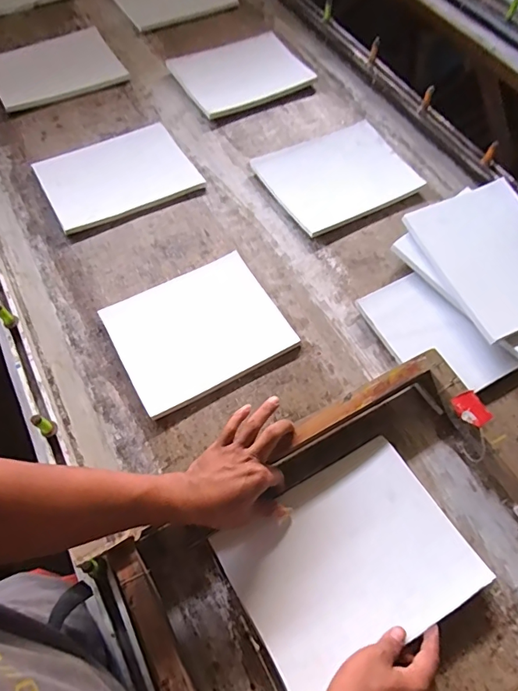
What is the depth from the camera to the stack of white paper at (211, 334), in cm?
72.1
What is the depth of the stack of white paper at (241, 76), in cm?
100.5
